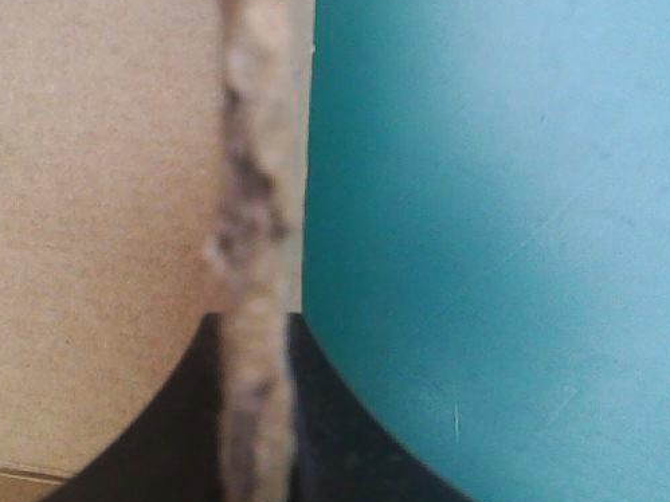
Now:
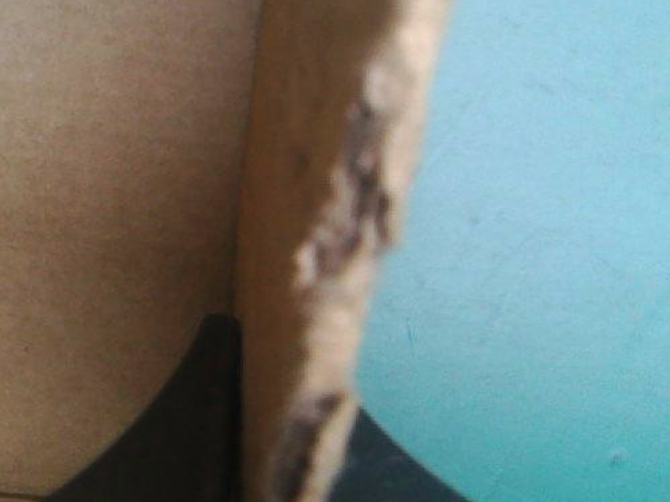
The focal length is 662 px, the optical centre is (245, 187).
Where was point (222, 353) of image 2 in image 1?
on the gripper
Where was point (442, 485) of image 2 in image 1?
on the gripper
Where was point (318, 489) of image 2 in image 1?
on the gripper
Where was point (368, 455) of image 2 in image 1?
on the gripper
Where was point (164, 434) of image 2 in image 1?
on the gripper
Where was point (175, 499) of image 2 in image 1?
on the gripper
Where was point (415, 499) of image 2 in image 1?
on the gripper
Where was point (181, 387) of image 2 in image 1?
on the gripper
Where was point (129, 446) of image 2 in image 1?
on the gripper
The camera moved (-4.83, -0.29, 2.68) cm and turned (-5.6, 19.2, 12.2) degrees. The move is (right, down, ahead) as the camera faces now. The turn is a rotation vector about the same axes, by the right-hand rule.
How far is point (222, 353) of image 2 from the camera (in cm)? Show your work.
In image 1: it moves with the camera, so can't triangulate
Depth ≈ 10.1 cm
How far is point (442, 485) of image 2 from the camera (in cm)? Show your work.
In image 1: it moves with the camera, so can't triangulate
Depth ≈ 7.0 cm
